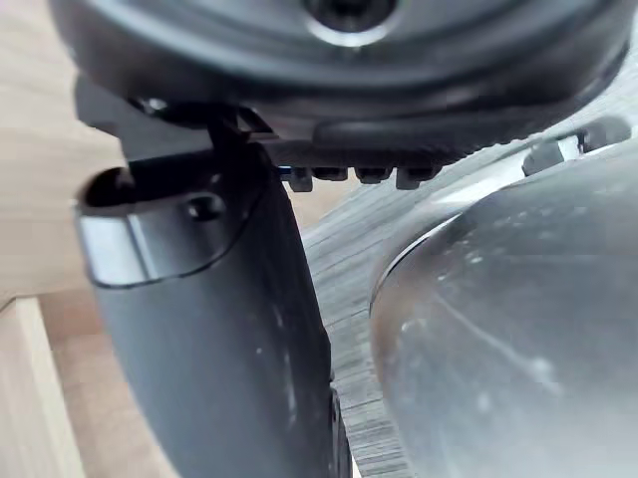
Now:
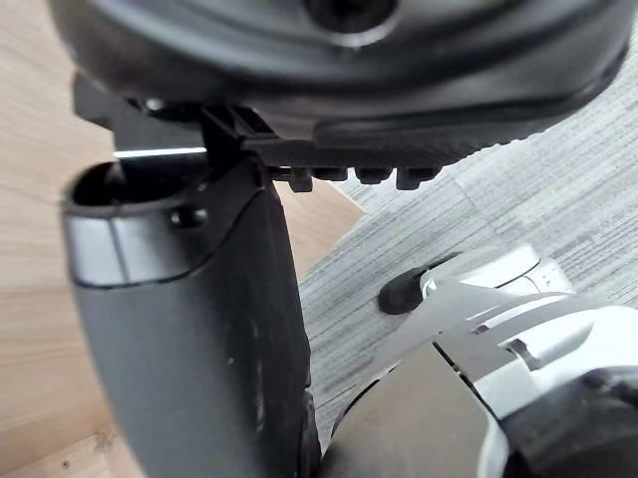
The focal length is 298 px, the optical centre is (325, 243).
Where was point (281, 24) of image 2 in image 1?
moved
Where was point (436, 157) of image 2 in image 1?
on the gripper
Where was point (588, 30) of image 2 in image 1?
on the gripper
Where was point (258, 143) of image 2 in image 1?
on the gripper
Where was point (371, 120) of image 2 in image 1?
on the gripper
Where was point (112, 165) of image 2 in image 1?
on the gripper
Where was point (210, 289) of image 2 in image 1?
on the gripper
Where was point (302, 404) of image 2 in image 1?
on the gripper
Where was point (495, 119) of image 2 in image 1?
on the gripper
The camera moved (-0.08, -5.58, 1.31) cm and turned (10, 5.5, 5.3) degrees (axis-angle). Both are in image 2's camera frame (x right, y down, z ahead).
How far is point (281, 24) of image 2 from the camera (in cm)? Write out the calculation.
Same point in image 1: it moved, so can't triangulate
Estimated depth: about 4.0 cm
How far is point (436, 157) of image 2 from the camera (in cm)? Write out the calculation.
Same point in image 1: it moves with the camera, so can't triangulate
Estimated depth: about 7.5 cm
